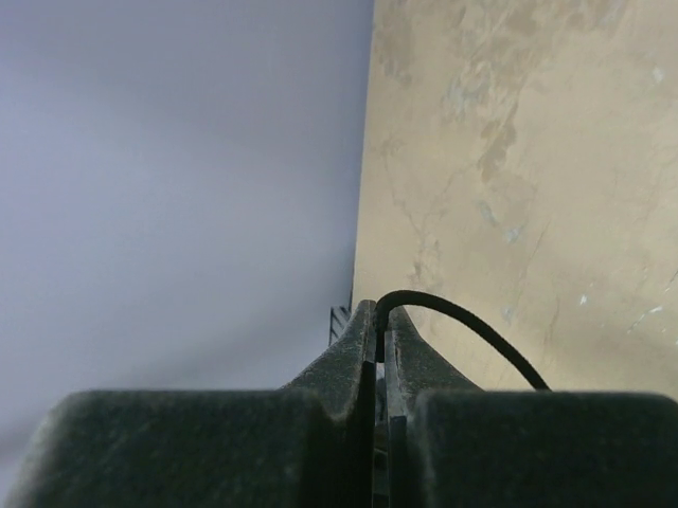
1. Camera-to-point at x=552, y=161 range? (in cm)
Close to 33.0 cm.
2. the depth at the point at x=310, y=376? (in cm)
About 8.6 cm from the camera.
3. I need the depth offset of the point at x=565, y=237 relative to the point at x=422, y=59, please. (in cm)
I'd say -16.8 cm.
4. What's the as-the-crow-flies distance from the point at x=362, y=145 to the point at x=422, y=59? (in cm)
Around 17.8 cm.
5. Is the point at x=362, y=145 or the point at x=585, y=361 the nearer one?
The nearer one is the point at x=585, y=361.
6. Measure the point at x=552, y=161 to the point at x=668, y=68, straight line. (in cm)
My estimate is 9.8 cm.
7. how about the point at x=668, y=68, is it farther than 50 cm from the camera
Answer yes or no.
No
